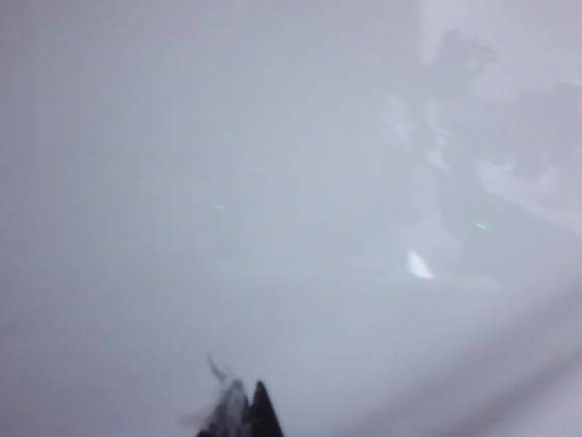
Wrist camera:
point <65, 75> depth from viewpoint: 35.4 cm.
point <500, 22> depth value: 39.9 cm.
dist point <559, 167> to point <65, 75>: 41.1 cm.
